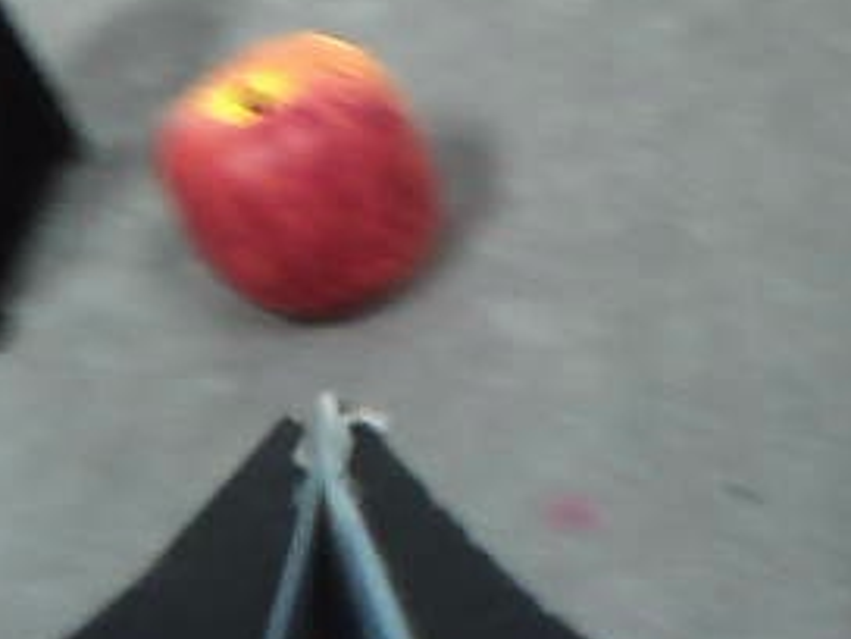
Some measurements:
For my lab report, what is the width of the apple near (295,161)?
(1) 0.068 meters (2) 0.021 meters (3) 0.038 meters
(1)
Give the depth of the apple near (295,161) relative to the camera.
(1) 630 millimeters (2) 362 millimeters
(2)
